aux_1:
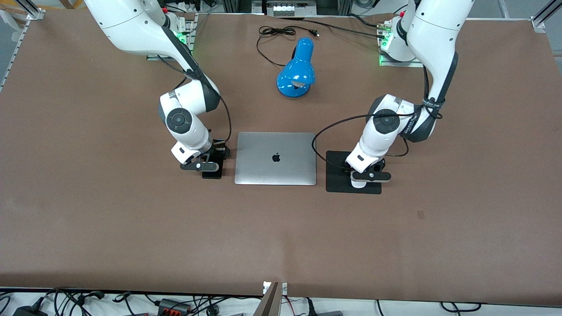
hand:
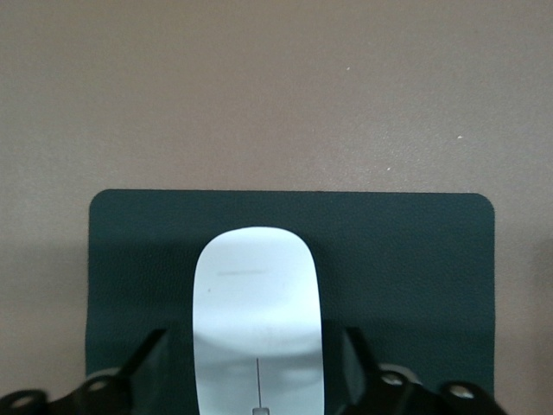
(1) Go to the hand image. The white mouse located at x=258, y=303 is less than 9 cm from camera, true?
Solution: No.
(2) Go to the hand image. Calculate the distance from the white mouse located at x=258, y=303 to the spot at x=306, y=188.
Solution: 6.0 cm.
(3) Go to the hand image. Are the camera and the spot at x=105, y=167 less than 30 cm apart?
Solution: Yes.
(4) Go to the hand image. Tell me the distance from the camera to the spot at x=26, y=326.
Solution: 17.1 cm.
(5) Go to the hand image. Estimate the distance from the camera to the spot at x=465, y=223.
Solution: 16.7 cm.
